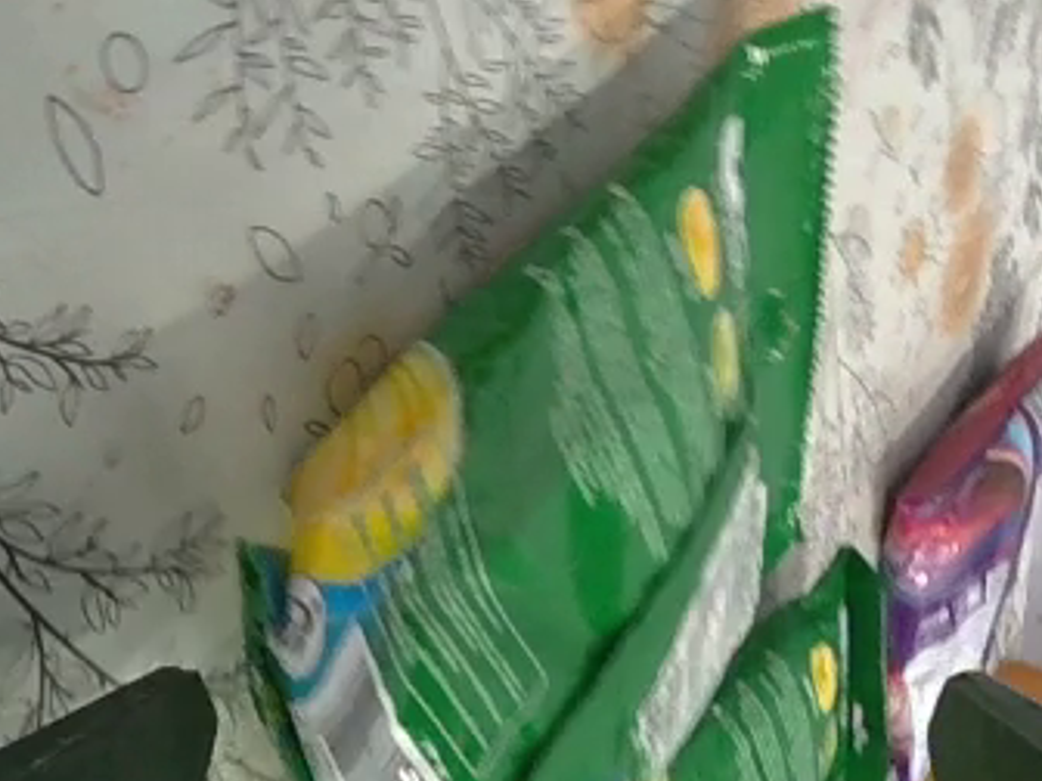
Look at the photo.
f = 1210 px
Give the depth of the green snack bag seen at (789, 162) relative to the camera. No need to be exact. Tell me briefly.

Approximately 0.23 m.

